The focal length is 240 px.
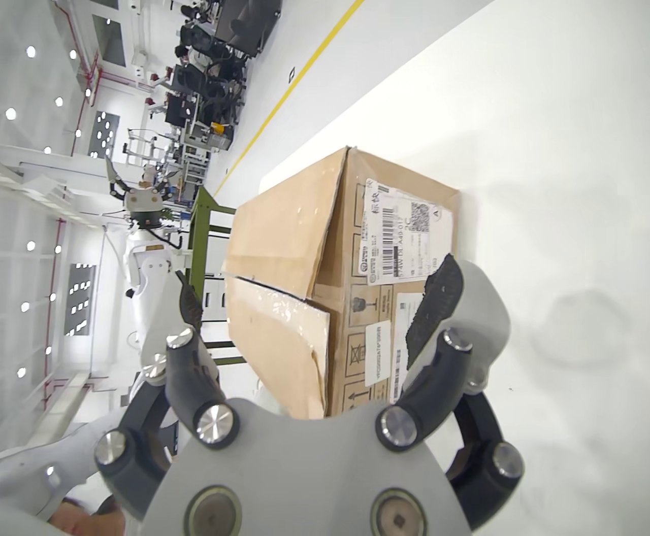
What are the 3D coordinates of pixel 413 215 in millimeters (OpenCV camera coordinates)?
(91, -41, 226)

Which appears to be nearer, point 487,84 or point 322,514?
point 322,514

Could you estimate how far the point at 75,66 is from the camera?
4764 mm

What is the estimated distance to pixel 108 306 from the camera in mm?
5463

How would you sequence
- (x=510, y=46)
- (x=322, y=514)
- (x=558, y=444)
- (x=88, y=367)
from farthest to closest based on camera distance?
(x=88, y=367) > (x=510, y=46) > (x=558, y=444) > (x=322, y=514)

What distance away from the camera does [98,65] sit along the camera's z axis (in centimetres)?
509.2

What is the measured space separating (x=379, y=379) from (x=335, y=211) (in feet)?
0.477

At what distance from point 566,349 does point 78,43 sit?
8182 millimetres

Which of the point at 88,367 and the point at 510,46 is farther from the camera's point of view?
the point at 88,367

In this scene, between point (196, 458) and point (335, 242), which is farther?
point (335, 242)

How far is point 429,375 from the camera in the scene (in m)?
0.065

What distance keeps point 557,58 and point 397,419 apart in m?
0.315

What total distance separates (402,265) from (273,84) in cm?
339.6

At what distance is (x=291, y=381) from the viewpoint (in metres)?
0.221

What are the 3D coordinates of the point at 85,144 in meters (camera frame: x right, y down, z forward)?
(-5.255, -2.625, 5.191)

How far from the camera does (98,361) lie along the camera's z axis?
5.227 m

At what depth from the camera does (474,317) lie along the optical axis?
7.5cm

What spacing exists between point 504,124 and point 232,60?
474.3 centimetres

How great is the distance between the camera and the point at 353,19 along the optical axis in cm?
153.6

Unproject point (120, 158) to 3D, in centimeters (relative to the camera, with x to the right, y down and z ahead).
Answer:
(-456.3, -238.1, 546.5)

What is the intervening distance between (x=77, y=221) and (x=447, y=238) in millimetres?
8098

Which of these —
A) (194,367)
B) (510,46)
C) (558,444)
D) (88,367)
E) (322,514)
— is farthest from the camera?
(88,367)

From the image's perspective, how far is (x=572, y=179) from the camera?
0.178 m
